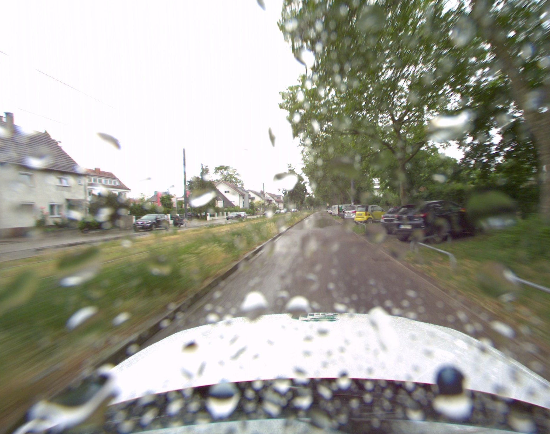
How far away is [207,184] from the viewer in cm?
5559

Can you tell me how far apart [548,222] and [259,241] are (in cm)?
900

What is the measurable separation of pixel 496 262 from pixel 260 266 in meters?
5.33

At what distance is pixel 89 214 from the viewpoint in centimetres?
3286

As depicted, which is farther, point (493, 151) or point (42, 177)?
point (42, 177)

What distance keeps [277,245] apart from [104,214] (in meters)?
24.2

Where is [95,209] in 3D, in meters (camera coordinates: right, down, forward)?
(-16.49, -0.72, 29.05)

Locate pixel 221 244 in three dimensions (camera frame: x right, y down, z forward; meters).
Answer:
(-1.55, 0.82, 8.92)

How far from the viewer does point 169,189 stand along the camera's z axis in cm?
4388

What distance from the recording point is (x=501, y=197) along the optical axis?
1270cm

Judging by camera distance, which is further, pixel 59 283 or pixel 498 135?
pixel 498 135

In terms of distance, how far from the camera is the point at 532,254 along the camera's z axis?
5.81 meters

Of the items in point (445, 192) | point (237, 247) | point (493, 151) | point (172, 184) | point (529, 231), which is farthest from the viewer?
point (172, 184)

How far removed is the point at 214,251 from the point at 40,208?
28539mm

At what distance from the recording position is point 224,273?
22.0 ft

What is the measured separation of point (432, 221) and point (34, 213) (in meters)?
32.7

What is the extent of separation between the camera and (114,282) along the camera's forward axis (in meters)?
5.10

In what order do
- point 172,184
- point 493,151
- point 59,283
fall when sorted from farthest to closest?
1. point 172,184
2. point 493,151
3. point 59,283

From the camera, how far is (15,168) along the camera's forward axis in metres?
26.8

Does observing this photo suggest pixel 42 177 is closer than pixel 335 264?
No

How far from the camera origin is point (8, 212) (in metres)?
26.2

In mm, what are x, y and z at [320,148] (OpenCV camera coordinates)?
(3434, -4981, 20527)

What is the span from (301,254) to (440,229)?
516 cm
